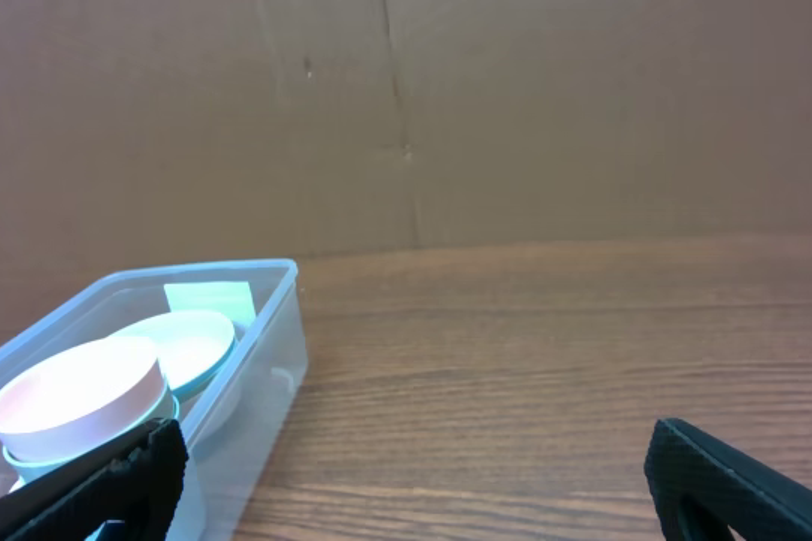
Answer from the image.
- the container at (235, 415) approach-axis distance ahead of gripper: 15 cm
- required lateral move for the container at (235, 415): left
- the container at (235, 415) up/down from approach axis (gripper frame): down 13 cm
